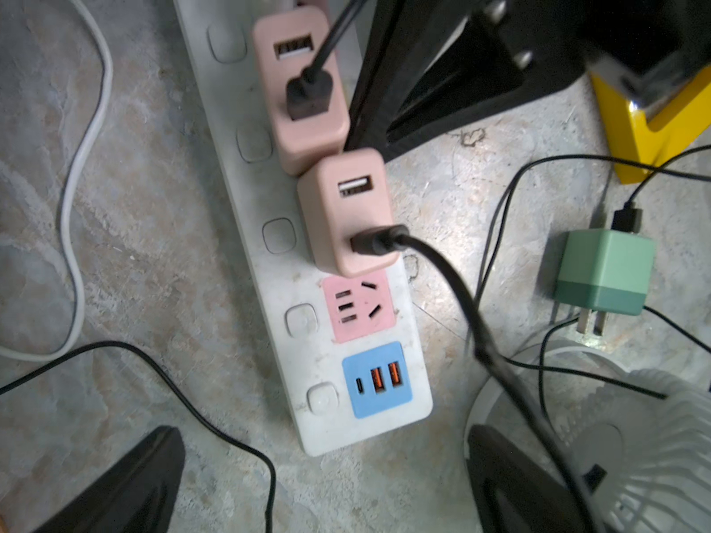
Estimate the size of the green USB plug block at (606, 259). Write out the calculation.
Real size ≈ 4.6 cm
Opposite edges: (598, 310), (612, 230)
Size in pixels = sqrt((612 - 598)^2 + (310 - 230)^2) = 81 px
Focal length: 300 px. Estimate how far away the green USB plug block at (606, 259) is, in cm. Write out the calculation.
Depth = focal length * real size / size in pixels = 300 * 4.6 / 81 = 17.0 cm
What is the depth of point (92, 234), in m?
0.163
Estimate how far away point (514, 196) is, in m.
0.193
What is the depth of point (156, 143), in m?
0.161
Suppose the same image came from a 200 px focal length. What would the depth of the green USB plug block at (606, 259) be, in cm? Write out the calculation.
Depth = focal length * real size / size in pixels = 200 * 4.6 / 81 = 11.4 cm
